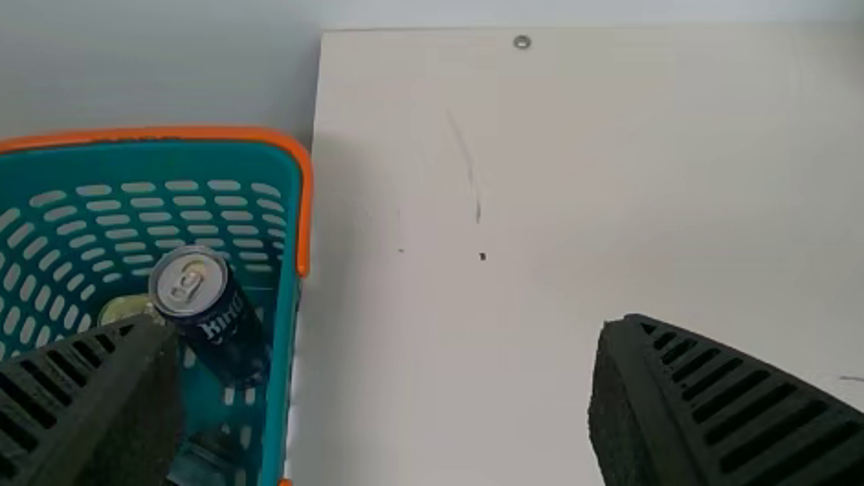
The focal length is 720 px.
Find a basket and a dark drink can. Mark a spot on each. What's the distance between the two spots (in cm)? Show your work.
Basket: at (21, 235), depth ≈ 54.5 cm
Dark drink can: at (195, 290), depth ≈ 48.7 cm
Offset in the image plane ≈ 16.0 cm
Depth offset = 54.5 - 48.7 = 5.8 cm
Total distance = √(offset in the image plane² + depth offset²) = √(16.0² + 5.8²) = 17.0 cm
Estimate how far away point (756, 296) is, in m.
0.484
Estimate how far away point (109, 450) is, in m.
0.091
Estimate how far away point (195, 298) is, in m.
0.485
